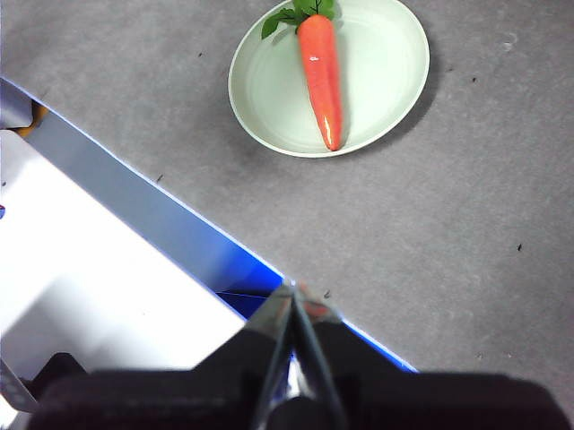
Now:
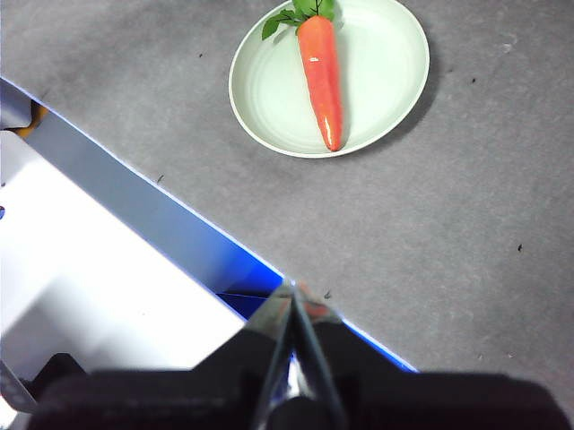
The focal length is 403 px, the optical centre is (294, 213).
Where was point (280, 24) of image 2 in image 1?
[279, 23]
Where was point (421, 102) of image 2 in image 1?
[421, 101]
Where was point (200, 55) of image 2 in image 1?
[200, 55]
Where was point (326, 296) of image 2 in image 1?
[325, 296]
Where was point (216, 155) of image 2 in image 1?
[216, 155]
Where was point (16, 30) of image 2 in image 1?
[16, 29]
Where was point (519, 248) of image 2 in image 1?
[519, 248]
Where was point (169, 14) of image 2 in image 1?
[168, 13]
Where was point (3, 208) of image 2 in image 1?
[3, 207]
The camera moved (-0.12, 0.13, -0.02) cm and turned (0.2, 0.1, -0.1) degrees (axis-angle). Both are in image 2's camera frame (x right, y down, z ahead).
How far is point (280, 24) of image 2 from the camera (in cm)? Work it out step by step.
Match in image 1: (279, 23)
Lens distortion: small
Corrected for the turn = (279, 23) rotated by (-0.2, -0.1, 0.1) degrees = (279, 25)
Disparity in x = 279 - 280 = -1 px, too small to triangulate
Estimated depth ≈ 45.5 cm
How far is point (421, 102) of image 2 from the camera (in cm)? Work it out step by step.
Match in image 1: (421, 101)
Lens distortion: small
Corrected for the turn = (421, 101) rotated by (-0.2, -0.1, 0.1) degrees = (420, 103)
Disparity in x = 420 - 421 = -1 px, too small to triangulate
Estimated depth ≈ 39.0 cm
